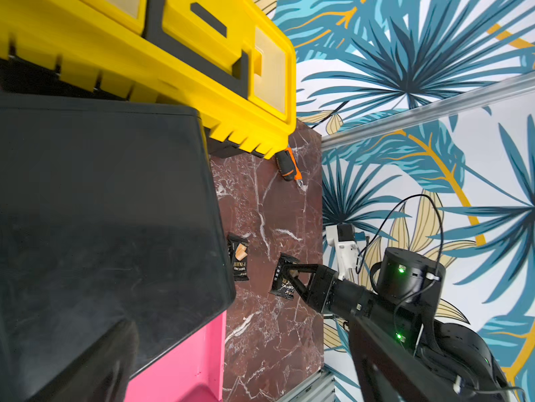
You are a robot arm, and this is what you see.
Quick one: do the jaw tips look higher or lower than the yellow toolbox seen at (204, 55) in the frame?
Lower

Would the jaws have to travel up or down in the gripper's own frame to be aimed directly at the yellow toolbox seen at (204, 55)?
Up

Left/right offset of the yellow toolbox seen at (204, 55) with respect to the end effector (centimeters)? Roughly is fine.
Left: 4 centimetres

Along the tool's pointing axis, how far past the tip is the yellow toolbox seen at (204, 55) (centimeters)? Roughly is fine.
23 centimetres

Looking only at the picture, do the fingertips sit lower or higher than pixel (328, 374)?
Higher

